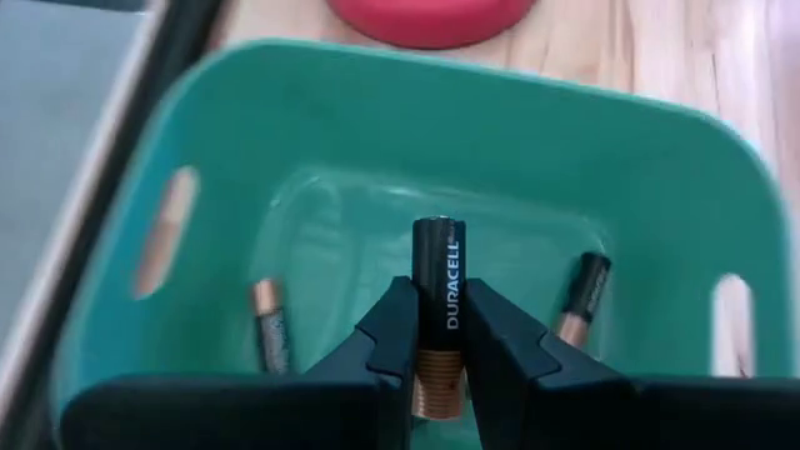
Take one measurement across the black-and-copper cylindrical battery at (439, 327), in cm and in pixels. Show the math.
Physical size ≈ 4.6 cm
Edges: (439, 216), (439, 419)
Size in the image = 419 − 216 = 203 px
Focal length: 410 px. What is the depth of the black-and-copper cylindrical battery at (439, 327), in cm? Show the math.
Depth = focal length × physical size / size in the image = 410 × 4.6 / 203 = 9.3 cm
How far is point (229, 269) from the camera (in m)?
0.176
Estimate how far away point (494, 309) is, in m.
0.083
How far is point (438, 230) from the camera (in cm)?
9.7
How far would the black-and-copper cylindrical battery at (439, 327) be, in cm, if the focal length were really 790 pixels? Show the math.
Depth = focal length × physical size / size in the image = 790 × 4.6 / 203 = 17.9 cm
